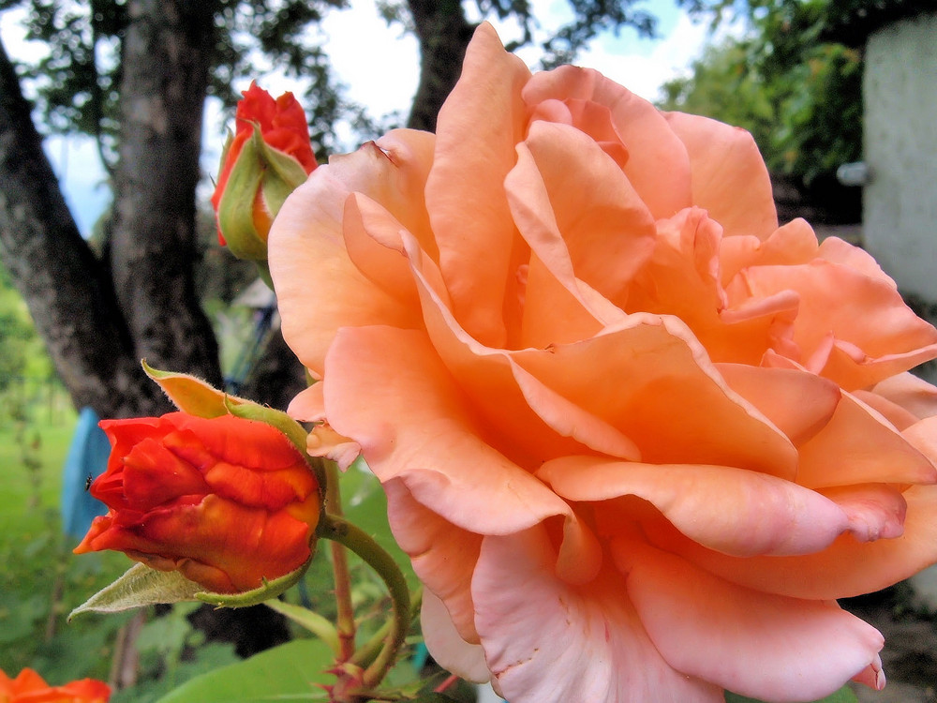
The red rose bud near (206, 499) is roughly 2.8 centimeters across.
